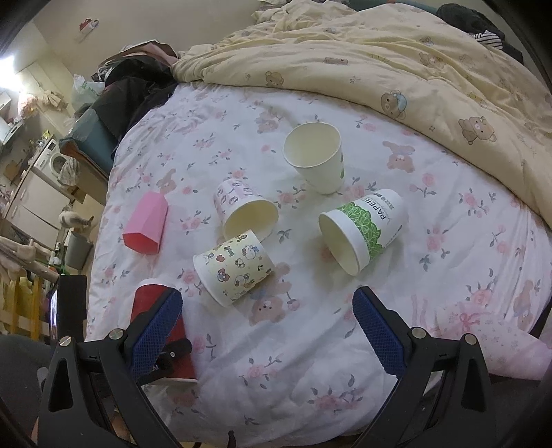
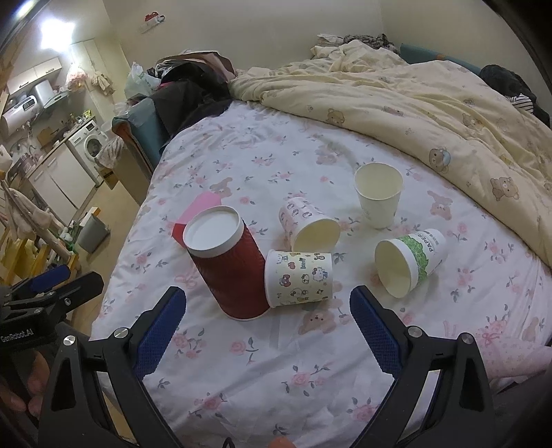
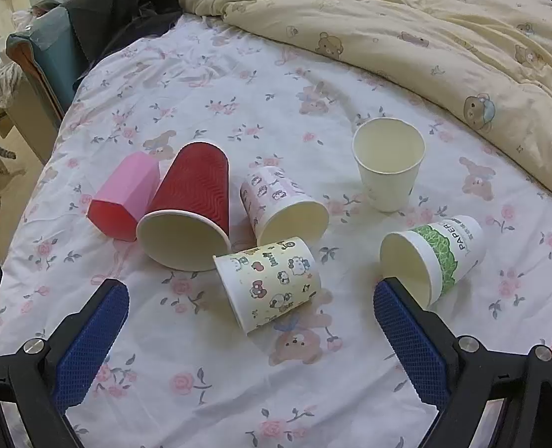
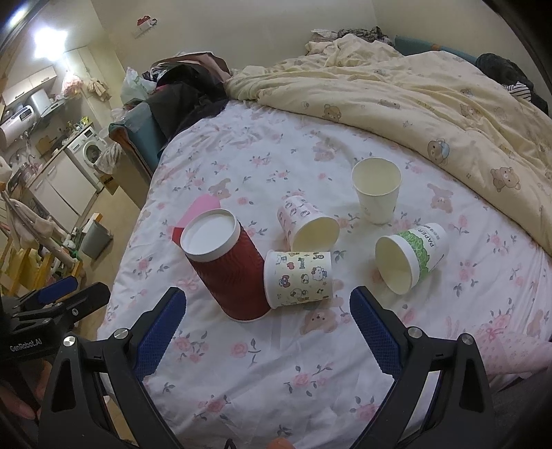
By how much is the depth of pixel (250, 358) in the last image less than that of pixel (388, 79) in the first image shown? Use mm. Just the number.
43
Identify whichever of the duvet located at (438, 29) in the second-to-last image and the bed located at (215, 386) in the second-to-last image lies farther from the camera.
duvet
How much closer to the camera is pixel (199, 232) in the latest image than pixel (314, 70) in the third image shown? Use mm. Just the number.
284
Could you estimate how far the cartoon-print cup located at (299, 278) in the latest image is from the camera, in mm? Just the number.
214
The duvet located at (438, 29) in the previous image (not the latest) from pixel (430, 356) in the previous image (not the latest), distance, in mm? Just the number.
598
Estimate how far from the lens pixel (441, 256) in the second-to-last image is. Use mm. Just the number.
208
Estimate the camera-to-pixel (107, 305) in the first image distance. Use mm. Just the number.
284
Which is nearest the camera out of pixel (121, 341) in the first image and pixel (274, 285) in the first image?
pixel (121, 341) in the first image
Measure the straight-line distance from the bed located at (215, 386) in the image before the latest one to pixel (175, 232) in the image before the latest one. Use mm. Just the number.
141
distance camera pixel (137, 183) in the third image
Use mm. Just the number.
309
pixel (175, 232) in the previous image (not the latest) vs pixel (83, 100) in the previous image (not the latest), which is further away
pixel (83, 100) in the previous image (not the latest)
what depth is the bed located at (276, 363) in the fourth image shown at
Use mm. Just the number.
204
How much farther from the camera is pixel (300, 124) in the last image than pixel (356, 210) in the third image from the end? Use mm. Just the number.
211
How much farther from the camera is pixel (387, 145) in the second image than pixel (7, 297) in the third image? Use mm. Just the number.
147
